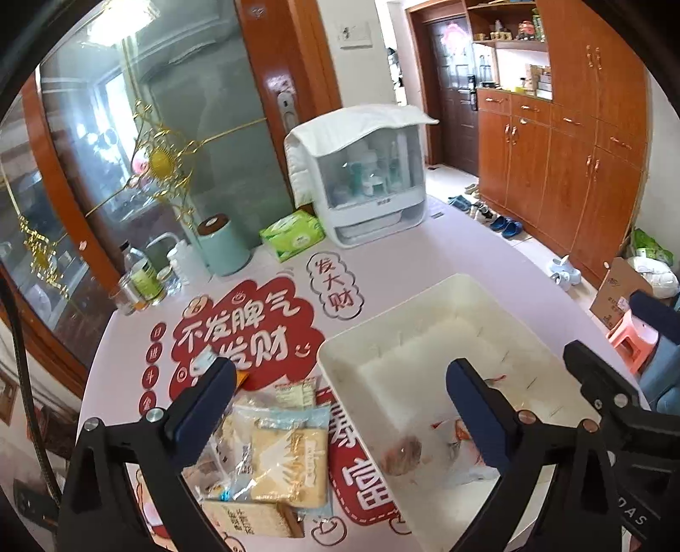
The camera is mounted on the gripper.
If you measured from the camera, would the spot at pixel x=241, y=491 or the spot at pixel x=212, y=301 be closer? Return JSON.
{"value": "spot at pixel x=241, y=491"}

How far into the scene is the spot at pixel x=185, y=210, counting from the camera in cm? Return JSON.
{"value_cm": 57.7}

depth from camera for the spot at pixel x=499, y=252
Measure in cm. Return JSON.
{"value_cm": 48.0}

Tell me how far it is between the spot at pixel x=434, y=464 and the spot at pixel x=212, y=301. Measure in cm. Return JSON.
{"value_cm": 53.4}

I'd like the distance from the camera to the spot at pixel x=185, y=114. Measure in cm. Return JSON.
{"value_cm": 43.5}

dist the spot at pixel x=241, y=491 to the spot at pixel x=451, y=76 in cm? Return JSON.
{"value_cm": 328.7}

